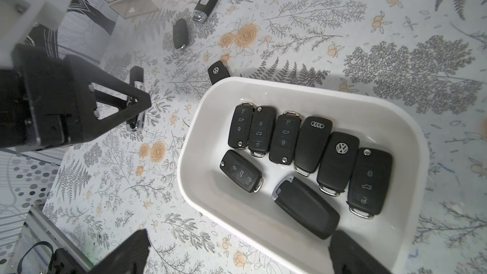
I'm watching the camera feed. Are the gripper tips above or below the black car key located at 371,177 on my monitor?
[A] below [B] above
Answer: [A]
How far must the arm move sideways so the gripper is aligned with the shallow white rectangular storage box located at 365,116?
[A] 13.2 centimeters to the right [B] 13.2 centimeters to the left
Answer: [A]
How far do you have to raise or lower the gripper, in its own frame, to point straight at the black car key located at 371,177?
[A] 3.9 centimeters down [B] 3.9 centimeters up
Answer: [A]
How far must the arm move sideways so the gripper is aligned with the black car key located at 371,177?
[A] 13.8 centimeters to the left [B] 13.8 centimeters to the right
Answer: [B]
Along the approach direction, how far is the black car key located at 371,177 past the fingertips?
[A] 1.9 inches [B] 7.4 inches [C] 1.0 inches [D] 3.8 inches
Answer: [D]
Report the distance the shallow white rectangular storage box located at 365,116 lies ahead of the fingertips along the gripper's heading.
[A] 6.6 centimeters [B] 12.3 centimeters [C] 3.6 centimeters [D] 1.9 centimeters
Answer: [B]
